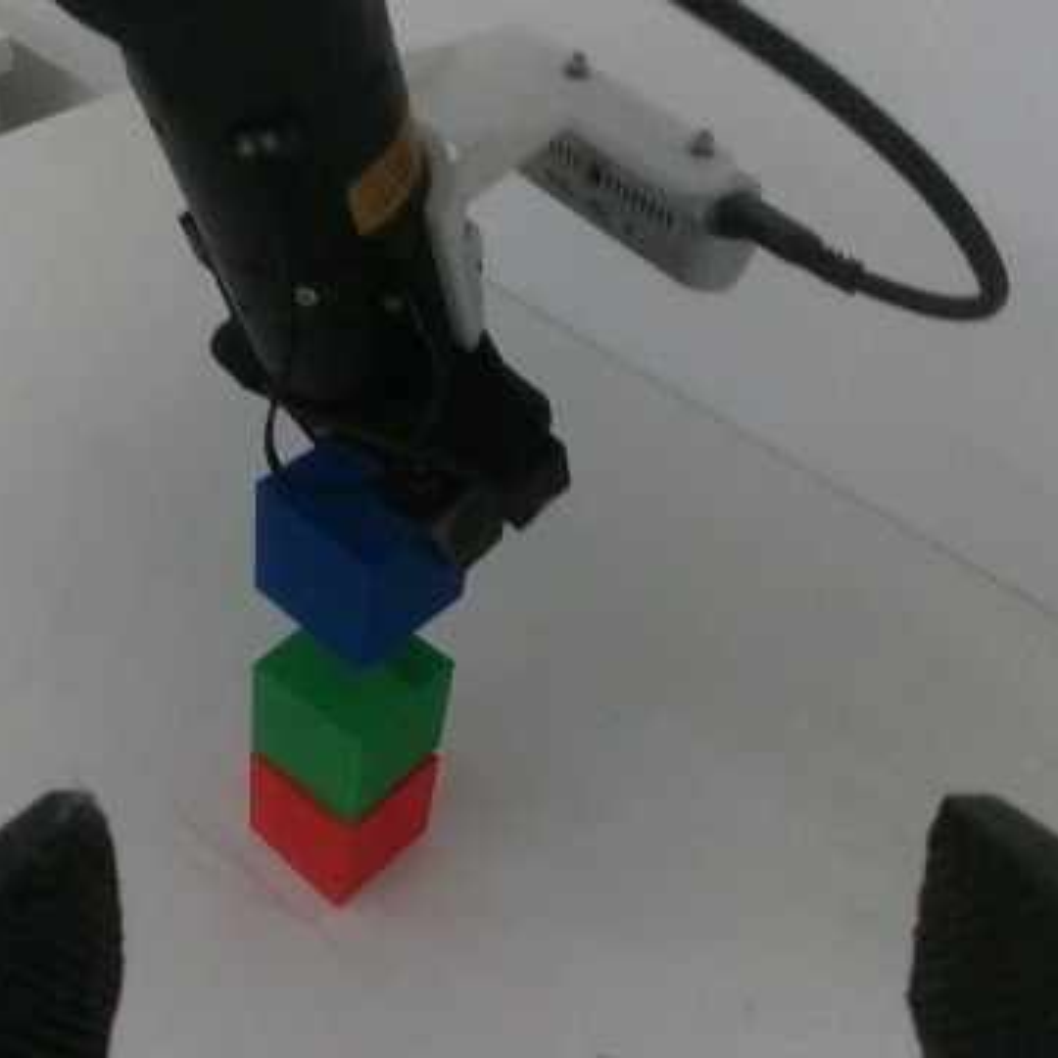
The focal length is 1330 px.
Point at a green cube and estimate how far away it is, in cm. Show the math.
Pixel: (348, 724)
Edges: (254, 723), (439, 733)
Size in the image = √((439 - 254)² + (733 - 723)²) = 185 px
Physical size ≈ 6.6 cm
Distance from the camera = focal length × physical size / size in the image = 1330 × 6.6 / 185 = 47.4 cm
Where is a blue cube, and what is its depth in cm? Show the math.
Pixel: (348, 571)
Edges: (278, 479), (407, 639)
Size in the image = √((407 - 278)² + (639 - 479)²) = 206 px
Physical size ≈ 6.4 cm
Distance from the camera = focal length × physical size / size in the image = 1330 × 6.4 / 206 = 41.3 cm
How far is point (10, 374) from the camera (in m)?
0.705
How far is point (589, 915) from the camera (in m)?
0.528
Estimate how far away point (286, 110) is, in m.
0.263
